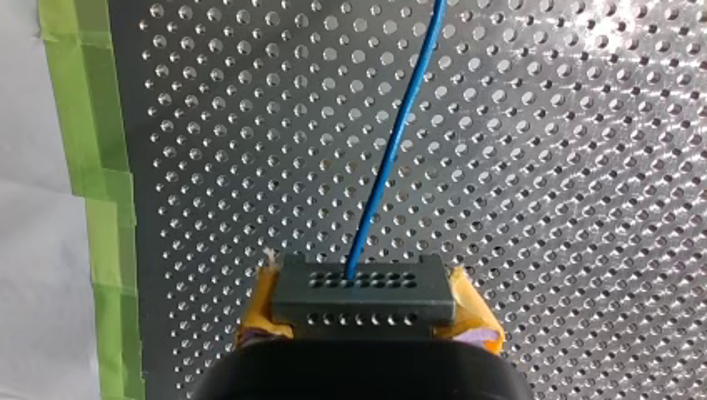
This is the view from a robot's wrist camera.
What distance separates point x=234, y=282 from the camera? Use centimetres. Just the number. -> 42.8
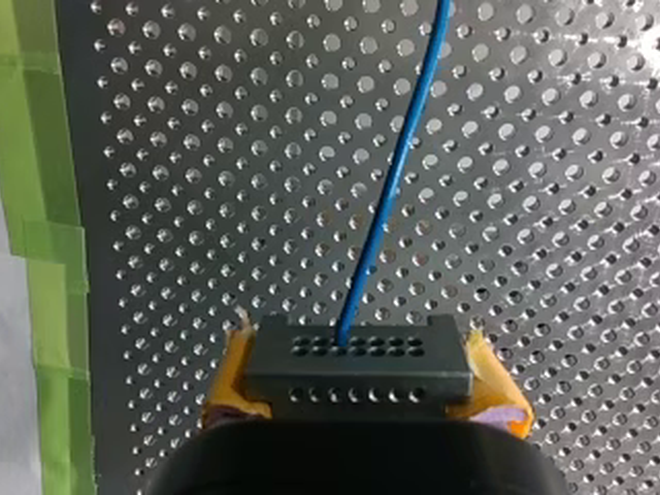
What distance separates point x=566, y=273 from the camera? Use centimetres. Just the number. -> 37.0
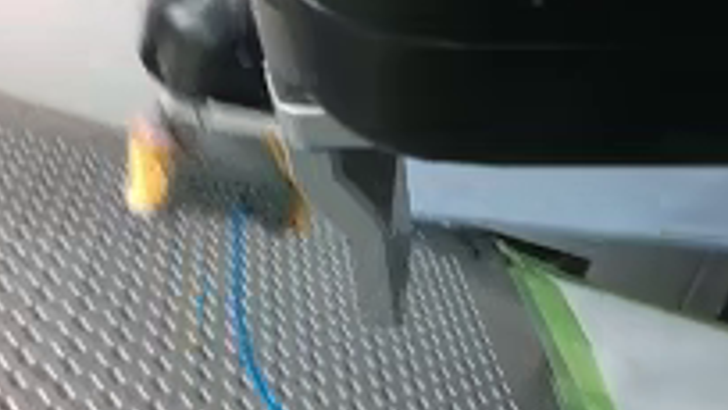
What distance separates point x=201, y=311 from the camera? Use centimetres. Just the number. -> 61.2
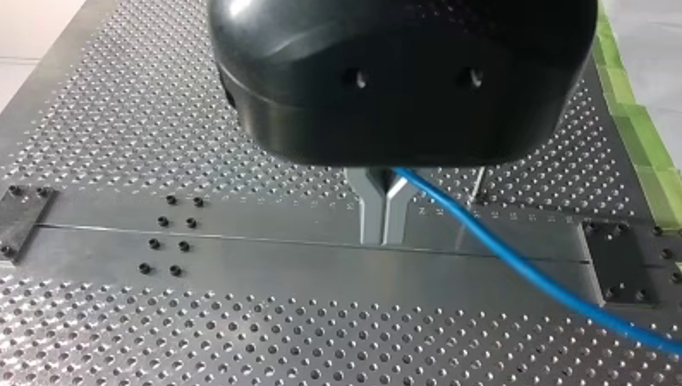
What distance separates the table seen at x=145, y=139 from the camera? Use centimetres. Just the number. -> 64.3
